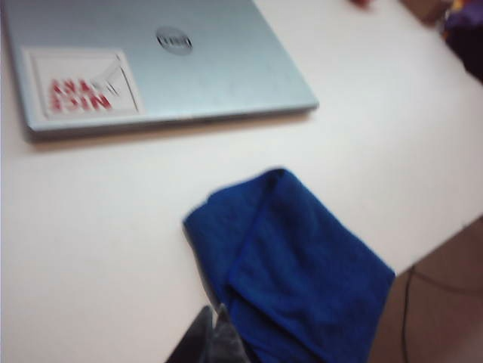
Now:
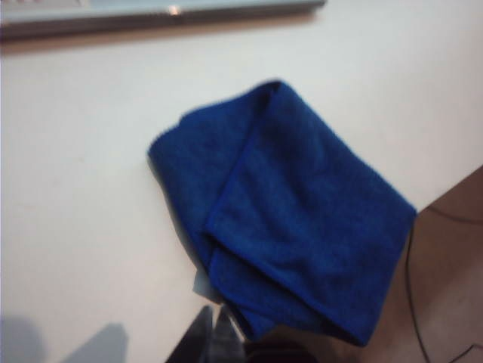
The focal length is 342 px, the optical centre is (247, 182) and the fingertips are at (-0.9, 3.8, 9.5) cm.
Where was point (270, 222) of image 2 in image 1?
[276, 278]
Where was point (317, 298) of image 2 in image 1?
[314, 342]
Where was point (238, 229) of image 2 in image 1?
[252, 283]
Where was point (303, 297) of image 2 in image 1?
[303, 341]
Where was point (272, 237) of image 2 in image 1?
[278, 291]
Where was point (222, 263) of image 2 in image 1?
[239, 311]
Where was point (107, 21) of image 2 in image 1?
[155, 124]
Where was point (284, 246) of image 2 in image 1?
[287, 299]
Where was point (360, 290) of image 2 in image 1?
[350, 338]
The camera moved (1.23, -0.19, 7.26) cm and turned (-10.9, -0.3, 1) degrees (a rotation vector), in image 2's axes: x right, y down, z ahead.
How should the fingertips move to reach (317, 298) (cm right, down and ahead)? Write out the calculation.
Match in image 1: (314, 342)
Lens distortion: small
Corrected for the turn = (314, 342) rotated by (10.9, 0.3, -1) degrees = (313, 267)
Disparity in y = 267 − 298 = -31 px
Pixels from centre = 267 − 182 = 85 px
Depth = (focal length × move down − pixels from centre × move ahead) ÷ disparity = (342 × (-0.19) − 85 × 7.26) ÷ (-31) = (-64.98 − 617.1) ÷ (-31) = -682.08 ÷ (-31) = 22.0 cm
Right of the camera = (x − centre x) × depth ÷ focal length = (317 − 247) × 22.0 ÷ 342 = 4.5 cm
Down from the camera = (y − centre y) × depth ÷ focal length = (298 − 182) × 22.0 ÷ 342 = 7.5 cm
From the fingertips = (right, down, depth) − fingertips = (4.5, 7.5, 22.0) − (-0.9, 3.8, 9.5) = (5.4, 3.7, 12.5) cm
Between the fingers? no
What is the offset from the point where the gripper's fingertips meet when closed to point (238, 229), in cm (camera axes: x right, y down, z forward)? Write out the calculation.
Match in image 1: (252, 283)
Lens distortion: small
Corrected for the turn = (252, 283) rotated by (10.9, 0.3, -1) degrees = (255, 215)
Disparity in x = 255 − 238 = 17 px
Pixels from centre = 255 − 247 = 8 px
Depth = (focal length × move right − pixels from centre × move ahead) ÷ disparity = (342 × 1.23 − 8 × 7.26) ÷ 17 = (420.66 − 58.08) ÷ 17 = 362.58 ÷ 17 = 21.3 cm
Right of the camera = (x − centre x) × depth ÷ focal length = (238 − 247) × 21.3 ÷ 342 = -0.6 cm
Down from the camera = (y − centre y) × depth ÷ focal length = (229 − 182) × 21.3 ÷ 342 = 2.9 cm
From the fingertips = (right, down, depth) − fingertips = (-0.6, 2.9, 21.3) − (-0.9, 3.8, 9.5) = (0.3, -0.9, 11.8) cm
Between the fingers? no
